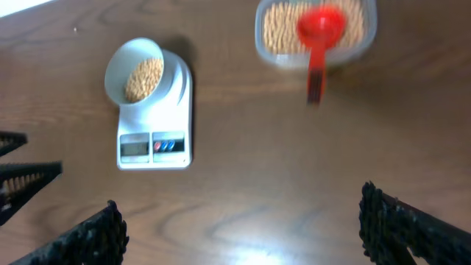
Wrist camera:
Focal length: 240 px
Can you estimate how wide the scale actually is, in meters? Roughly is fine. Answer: That'd be about 0.12 metres.
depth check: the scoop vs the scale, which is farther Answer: I'd go with the scale.
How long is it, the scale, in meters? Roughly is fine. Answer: Roughly 0.23 metres.
